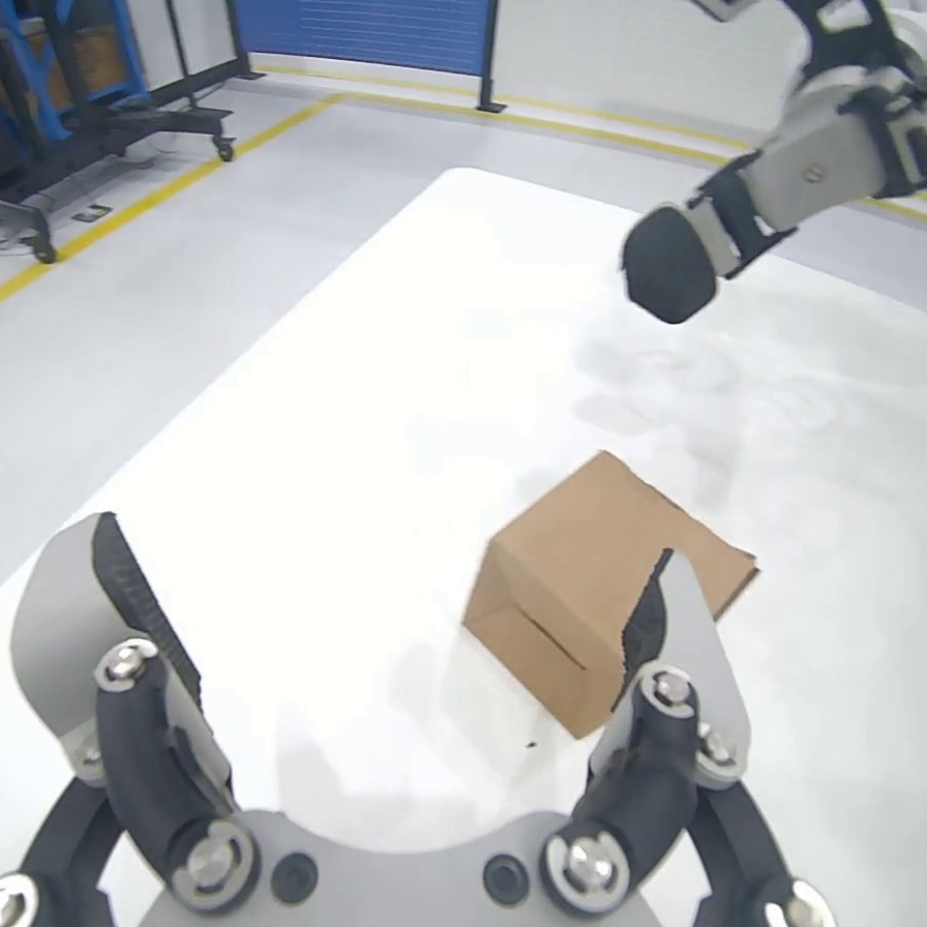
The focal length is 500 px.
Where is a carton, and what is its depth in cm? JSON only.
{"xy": [603, 605], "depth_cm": 18.9}
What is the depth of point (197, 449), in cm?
32.3
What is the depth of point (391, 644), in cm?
25.4
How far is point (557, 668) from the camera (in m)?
0.217
